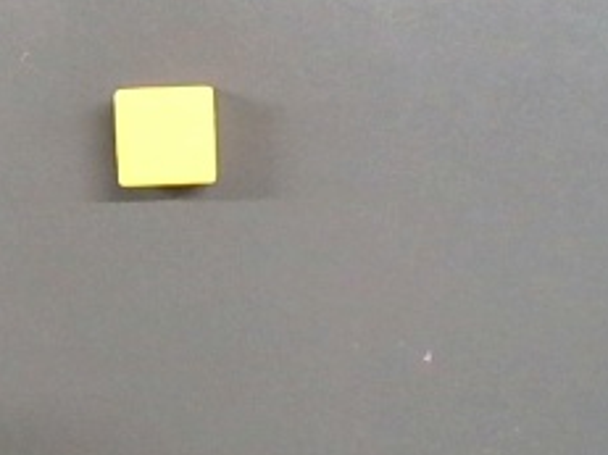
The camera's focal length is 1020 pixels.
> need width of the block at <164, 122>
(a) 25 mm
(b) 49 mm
(b) 49 mm
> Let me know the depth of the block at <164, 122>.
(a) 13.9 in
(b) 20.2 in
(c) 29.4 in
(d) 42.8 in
(b) 20.2 in
